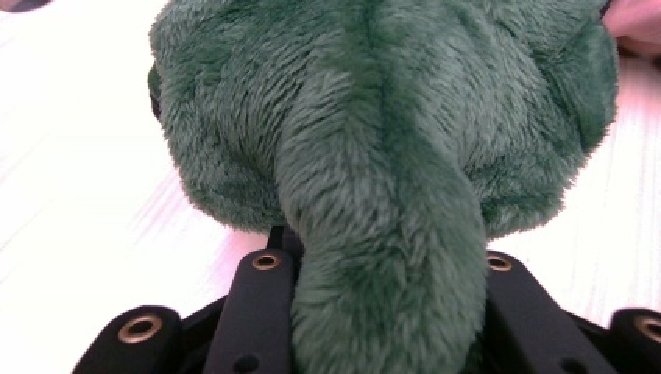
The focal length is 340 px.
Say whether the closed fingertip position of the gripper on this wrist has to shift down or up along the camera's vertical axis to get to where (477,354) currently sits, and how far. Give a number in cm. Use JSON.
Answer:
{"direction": "down", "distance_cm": 2.6}

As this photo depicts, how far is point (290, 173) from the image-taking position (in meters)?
0.071

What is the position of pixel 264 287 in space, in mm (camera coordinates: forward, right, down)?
(71, -14, 21)

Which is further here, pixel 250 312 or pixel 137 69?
pixel 137 69

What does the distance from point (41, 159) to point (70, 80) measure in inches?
2.63

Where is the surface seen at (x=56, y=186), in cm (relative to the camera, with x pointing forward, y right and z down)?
(20.6, -16.8, 0.0)

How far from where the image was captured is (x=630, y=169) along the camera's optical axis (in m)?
0.240

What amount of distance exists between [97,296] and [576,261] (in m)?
0.279

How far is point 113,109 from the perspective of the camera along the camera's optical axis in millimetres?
233

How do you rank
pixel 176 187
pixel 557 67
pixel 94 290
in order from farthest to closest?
pixel 176 187 > pixel 94 290 > pixel 557 67

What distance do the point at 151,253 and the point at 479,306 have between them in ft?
0.598

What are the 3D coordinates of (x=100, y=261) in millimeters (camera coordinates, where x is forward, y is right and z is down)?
(188, -128, 42)

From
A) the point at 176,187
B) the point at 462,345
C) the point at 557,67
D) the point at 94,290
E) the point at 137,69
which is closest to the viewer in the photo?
the point at 462,345

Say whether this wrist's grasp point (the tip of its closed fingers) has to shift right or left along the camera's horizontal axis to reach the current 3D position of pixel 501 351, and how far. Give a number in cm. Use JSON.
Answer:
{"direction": "right", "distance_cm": 2.1}

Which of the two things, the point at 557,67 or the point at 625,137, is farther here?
the point at 625,137

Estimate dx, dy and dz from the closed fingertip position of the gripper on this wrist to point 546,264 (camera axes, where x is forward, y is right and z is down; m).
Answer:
(0.092, 0.122, 0.041)

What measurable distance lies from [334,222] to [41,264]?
20.4 centimetres

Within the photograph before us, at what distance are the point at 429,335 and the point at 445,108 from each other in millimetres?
46

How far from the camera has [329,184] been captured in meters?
0.067

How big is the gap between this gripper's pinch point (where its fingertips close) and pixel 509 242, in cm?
14.2

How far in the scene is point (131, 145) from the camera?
22.2cm

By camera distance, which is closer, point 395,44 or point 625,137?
point 395,44

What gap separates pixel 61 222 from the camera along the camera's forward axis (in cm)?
19.7

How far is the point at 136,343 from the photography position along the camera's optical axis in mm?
59

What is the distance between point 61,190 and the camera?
20.5cm

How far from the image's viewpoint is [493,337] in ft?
0.209
